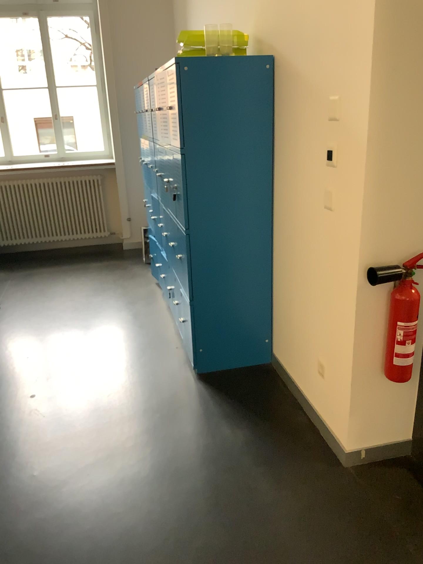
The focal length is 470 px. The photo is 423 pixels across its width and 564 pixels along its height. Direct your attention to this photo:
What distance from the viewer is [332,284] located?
1981 mm

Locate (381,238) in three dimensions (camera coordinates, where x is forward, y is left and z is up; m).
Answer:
(1.76, -0.64, 0.14)

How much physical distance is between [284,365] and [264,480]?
33.1 inches

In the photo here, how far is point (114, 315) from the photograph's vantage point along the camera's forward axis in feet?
12.3

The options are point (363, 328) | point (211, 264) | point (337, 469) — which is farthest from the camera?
point (211, 264)

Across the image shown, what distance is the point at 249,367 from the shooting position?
2.89m

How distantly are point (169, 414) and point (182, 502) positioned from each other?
62 cm

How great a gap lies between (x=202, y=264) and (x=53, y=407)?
1.13m

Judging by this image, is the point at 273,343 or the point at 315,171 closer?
the point at 315,171

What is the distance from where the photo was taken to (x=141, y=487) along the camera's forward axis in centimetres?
200

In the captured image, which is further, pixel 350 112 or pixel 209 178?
pixel 209 178

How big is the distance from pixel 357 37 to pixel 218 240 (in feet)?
4.16

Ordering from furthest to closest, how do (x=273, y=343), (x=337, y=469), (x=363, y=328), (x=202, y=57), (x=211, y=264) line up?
(x=273, y=343), (x=211, y=264), (x=202, y=57), (x=337, y=469), (x=363, y=328)

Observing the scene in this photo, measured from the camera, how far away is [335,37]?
1742 millimetres

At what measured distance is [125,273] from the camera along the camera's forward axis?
15.6 feet

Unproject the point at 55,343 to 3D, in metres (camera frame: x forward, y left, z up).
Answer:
(3.32, 1.09, -0.48)

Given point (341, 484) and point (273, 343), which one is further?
point (273, 343)

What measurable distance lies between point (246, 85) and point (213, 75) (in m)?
0.18

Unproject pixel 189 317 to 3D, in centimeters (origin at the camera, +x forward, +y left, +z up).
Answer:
(274, 12, -24)

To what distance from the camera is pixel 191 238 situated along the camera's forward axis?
256 centimetres

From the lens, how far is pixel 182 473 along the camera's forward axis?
206 cm

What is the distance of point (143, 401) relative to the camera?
2.61 m

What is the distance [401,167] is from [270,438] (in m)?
1.36
